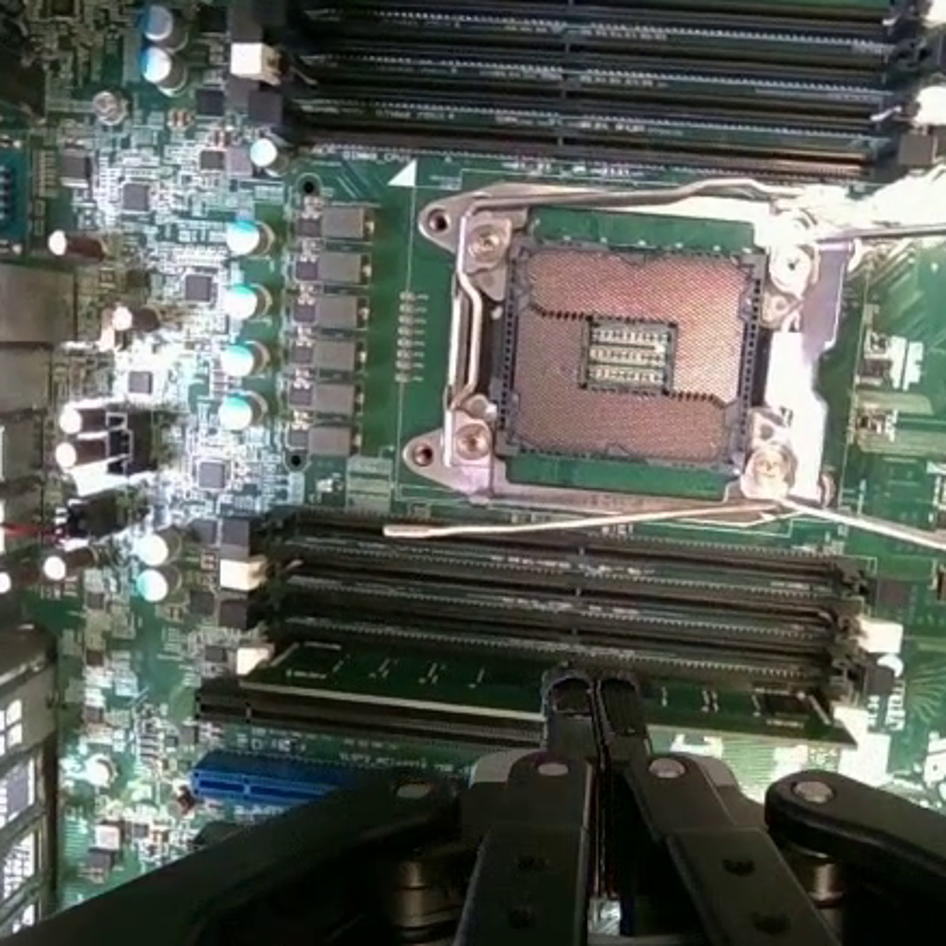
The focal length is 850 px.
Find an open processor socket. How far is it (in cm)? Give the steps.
Location: (623, 359)
Endpoints: (744, 521), (780, 186)
Span in pixels = √((780 - 744)² + (521 - 186)²) = 337 px
Actual span ≈ 7.7 cm
Depth = focal length × actual span / span in pixels = 850 × 7.7 / 337 = 19.4 cm
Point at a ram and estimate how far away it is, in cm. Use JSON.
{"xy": [404, 687], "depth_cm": 18.8}
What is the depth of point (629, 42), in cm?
19.0
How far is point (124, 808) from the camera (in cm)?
22.8
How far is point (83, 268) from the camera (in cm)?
21.0
